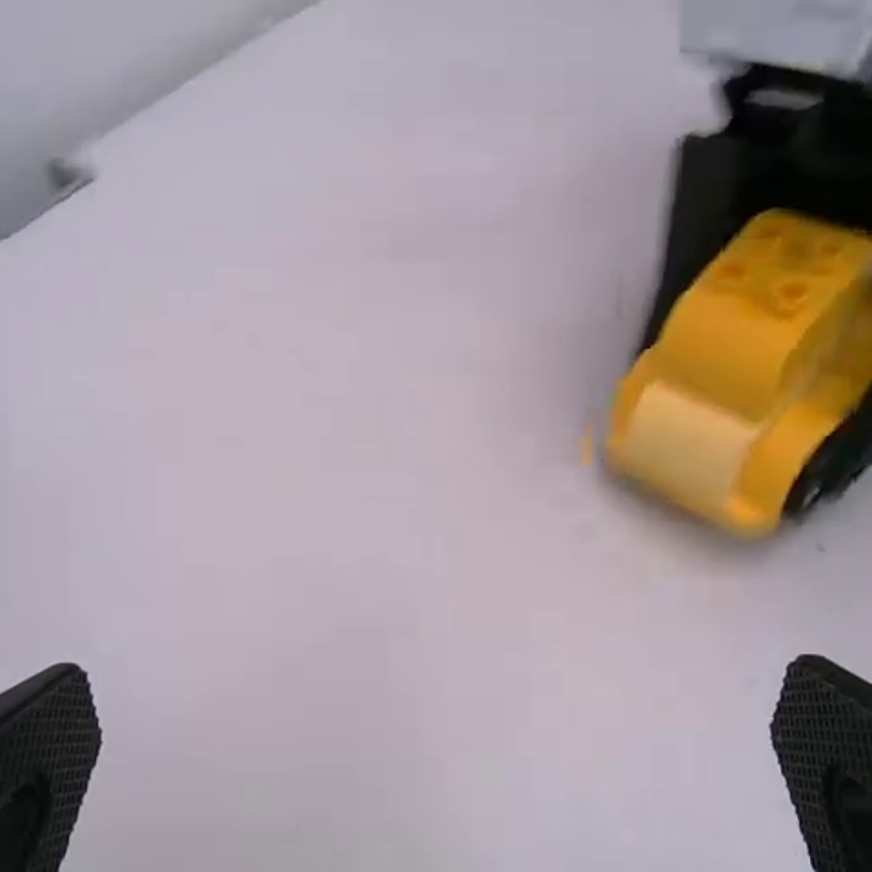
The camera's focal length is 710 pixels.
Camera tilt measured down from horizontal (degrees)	52
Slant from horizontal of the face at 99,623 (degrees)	0
